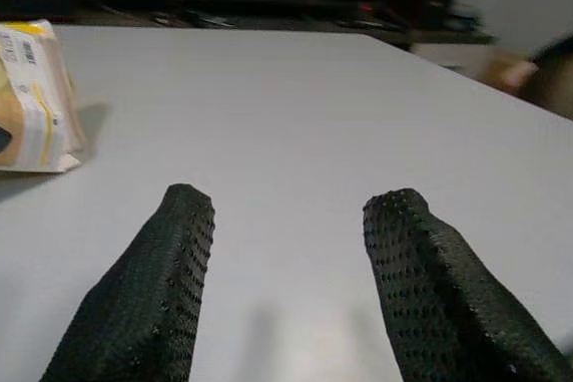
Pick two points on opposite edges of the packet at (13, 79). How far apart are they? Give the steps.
Actual size: about 9.5 cm
Edges: (13, 23), (13, 170)
Apparent size = 170 - 23 = 147 px
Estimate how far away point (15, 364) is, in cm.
16.3
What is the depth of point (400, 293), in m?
0.083
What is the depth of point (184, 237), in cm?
7.7
